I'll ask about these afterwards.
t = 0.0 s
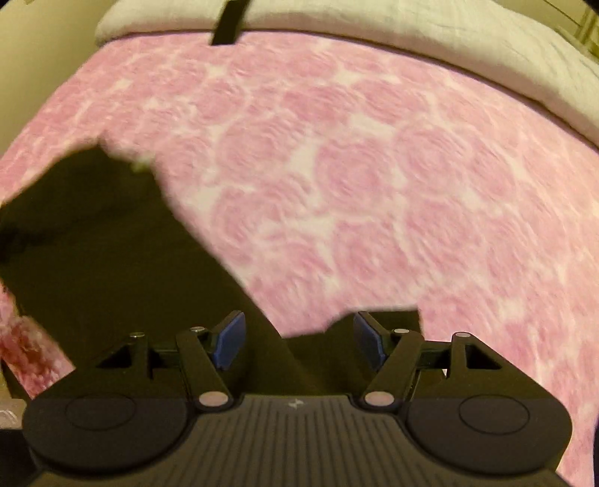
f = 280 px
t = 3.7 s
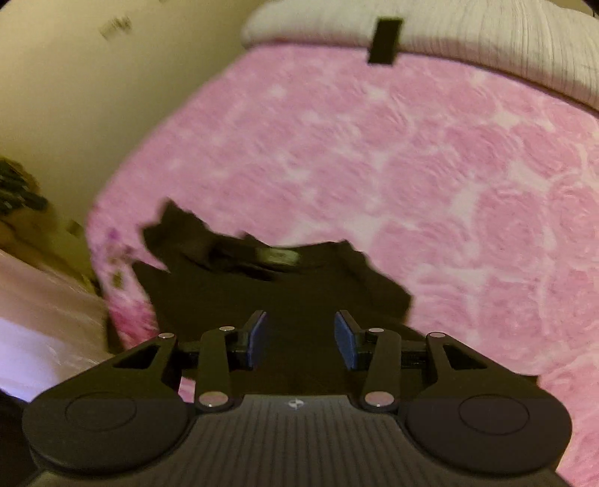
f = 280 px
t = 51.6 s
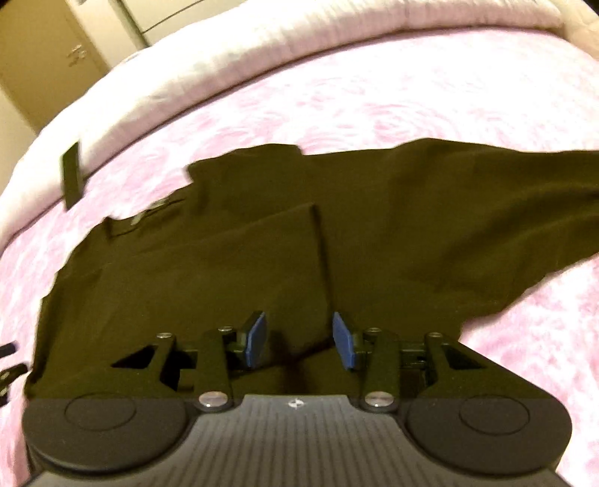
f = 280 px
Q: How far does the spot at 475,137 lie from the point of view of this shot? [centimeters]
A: Around 20.2 centimeters.
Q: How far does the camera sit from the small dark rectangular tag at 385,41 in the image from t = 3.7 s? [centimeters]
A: Around 46.4 centimeters.
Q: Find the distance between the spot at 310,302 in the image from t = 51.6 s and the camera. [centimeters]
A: Around 15.6 centimeters.
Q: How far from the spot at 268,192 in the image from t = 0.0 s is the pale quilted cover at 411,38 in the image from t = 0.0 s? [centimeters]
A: Around 49.4 centimeters.
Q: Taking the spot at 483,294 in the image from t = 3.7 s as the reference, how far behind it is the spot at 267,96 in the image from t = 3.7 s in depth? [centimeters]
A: Around 32.3 centimeters.
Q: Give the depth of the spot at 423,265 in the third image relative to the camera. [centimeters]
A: Around 15.1 centimeters.
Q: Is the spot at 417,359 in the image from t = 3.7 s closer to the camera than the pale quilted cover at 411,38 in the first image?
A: Yes.
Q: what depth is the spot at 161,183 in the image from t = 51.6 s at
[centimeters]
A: Around 33.0 centimeters.
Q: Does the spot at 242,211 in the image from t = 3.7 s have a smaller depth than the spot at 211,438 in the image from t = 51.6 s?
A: No.
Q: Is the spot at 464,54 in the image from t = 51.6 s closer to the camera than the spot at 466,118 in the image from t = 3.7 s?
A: Yes.
